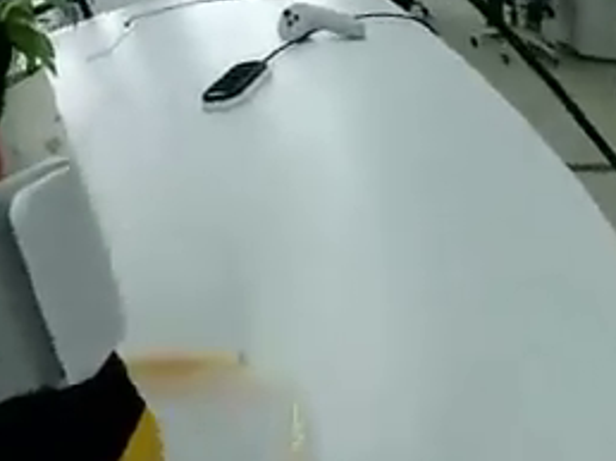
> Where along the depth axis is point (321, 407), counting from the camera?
Roughly 22.7 centimetres
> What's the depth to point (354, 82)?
Roughly 55.3 centimetres
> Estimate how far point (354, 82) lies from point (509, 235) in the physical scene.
Roughly 29.8 centimetres
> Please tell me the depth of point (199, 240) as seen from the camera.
Roughly 34.7 centimetres
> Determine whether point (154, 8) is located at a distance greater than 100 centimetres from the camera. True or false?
True
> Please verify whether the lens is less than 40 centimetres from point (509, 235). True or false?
True
